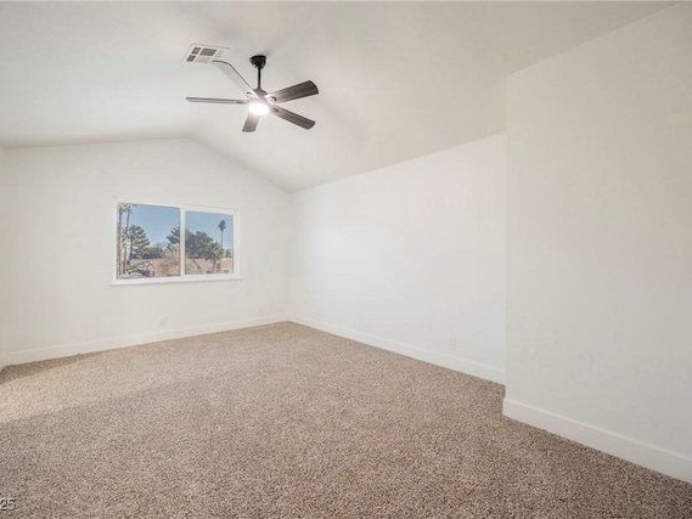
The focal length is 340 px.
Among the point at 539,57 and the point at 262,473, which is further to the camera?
the point at 539,57

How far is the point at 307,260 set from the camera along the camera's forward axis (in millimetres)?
5693

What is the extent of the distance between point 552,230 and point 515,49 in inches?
48.7

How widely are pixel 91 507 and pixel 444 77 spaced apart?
11.3 feet

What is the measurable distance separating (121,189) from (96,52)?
2467 mm

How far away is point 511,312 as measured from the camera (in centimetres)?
255

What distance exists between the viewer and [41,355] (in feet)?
12.5

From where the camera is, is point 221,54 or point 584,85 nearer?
point 584,85

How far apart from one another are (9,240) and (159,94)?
2.42 metres

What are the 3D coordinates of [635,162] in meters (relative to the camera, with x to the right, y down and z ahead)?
(1.66, -0.56, 2.01)

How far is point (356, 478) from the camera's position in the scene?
1804mm

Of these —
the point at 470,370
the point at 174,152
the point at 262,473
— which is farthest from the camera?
the point at 174,152

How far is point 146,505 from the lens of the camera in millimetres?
1582

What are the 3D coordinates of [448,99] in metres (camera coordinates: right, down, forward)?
(0.86, -1.36, 2.92)

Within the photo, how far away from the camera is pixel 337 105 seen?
3.37 meters

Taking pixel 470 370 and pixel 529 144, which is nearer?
pixel 529 144

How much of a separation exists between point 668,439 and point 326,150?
153 inches

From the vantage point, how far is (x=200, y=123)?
4.28 meters

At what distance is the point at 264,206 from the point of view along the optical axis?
577cm

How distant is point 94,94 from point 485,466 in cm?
400

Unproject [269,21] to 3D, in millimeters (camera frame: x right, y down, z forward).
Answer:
(-530, -1639, 2331)

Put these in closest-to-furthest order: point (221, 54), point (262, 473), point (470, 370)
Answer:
1. point (262, 473)
2. point (221, 54)
3. point (470, 370)

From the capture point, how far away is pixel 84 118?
10.8 feet
